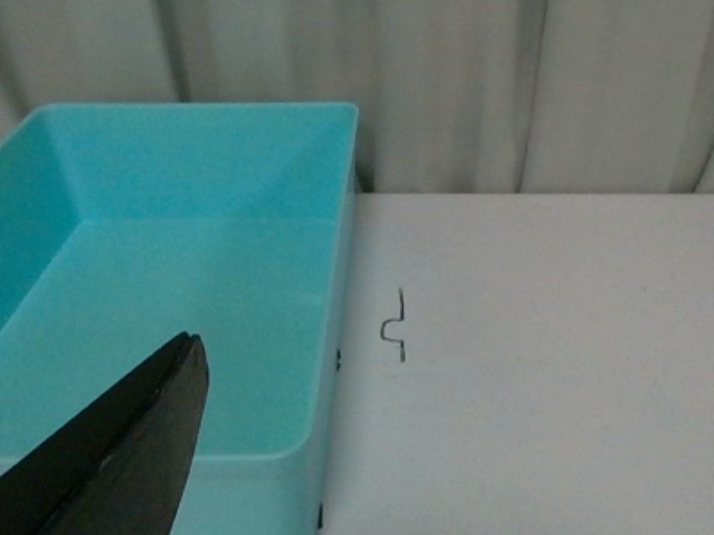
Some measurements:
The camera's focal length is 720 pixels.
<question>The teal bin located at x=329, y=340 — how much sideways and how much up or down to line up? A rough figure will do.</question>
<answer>The sideways and vertical offset from the gripper's axis to the teal bin located at x=329, y=340 is 0.05 m to the left and 0.17 m down.</answer>
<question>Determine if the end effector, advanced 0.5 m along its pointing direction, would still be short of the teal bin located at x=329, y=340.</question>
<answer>no</answer>
